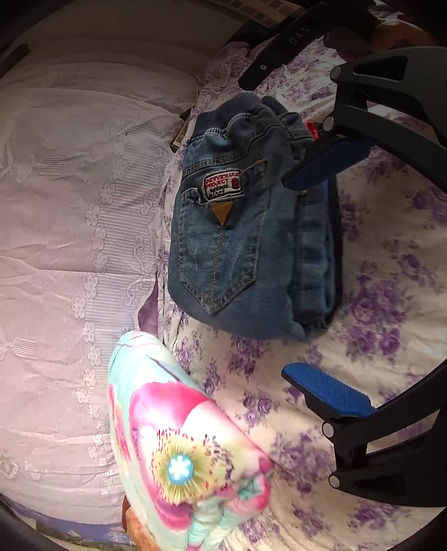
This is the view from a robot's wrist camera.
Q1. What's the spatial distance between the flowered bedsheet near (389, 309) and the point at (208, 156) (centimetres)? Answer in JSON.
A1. {"answer_cm": 21.6}

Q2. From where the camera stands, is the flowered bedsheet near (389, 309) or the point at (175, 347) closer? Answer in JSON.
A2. {"answer": "flowered bedsheet near (389, 309)"}

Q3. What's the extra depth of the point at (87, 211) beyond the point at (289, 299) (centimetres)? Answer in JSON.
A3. {"answer_cm": 26.4}

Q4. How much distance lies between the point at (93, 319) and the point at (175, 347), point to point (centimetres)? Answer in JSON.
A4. {"answer_cm": 21.4}

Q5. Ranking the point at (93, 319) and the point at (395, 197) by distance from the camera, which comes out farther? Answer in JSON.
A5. {"answer": "point at (93, 319)"}

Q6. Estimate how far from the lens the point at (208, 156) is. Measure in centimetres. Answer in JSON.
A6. {"answer_cm": 19.1}

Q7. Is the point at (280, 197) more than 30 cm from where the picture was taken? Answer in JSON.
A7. {"answer": false}

